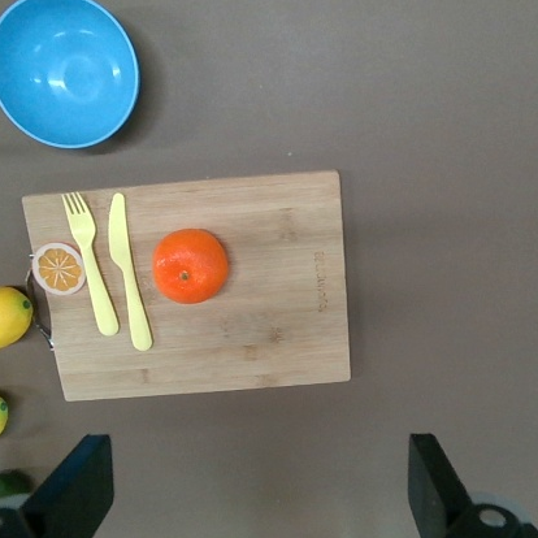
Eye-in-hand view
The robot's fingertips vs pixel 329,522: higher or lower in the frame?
In the frame, the robot's fingertips appear higher than pixel 329,522.
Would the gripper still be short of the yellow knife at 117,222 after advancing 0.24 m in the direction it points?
yes
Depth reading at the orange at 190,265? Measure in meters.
Estimated at 0.481 m.
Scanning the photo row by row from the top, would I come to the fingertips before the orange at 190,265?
No.
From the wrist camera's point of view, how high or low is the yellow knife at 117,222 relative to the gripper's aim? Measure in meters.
Should be 0.064 m up.
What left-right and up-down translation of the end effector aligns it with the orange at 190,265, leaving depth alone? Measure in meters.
The offset is 0.089 m left and 0.024 m up.
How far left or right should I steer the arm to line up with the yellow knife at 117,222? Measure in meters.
0.175 m left, roughly.
